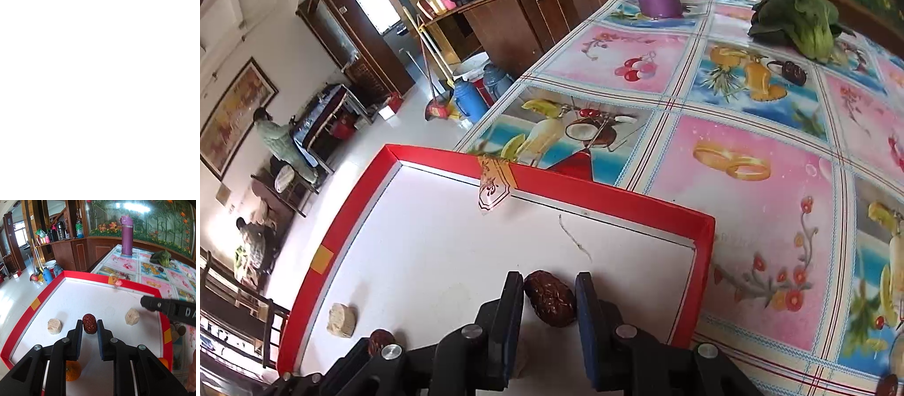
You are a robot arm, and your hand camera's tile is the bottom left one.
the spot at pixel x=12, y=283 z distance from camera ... 1.84 m
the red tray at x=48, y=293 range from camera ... 0.19 m
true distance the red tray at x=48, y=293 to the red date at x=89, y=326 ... 0.14 m
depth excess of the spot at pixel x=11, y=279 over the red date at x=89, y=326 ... 1.95 m
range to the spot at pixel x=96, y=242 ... 1.20 m
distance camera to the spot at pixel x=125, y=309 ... 0.18 m
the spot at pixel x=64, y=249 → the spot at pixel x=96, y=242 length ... 0.52 m
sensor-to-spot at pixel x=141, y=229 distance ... 0.93 m
